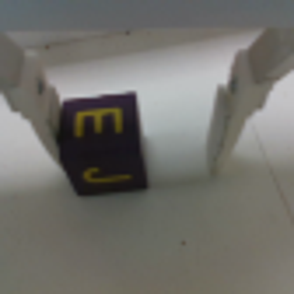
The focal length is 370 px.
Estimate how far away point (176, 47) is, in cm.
22.4
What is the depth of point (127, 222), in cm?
16.4
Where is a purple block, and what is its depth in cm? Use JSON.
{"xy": [99, 138], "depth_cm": 14.3}
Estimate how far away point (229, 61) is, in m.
0.212
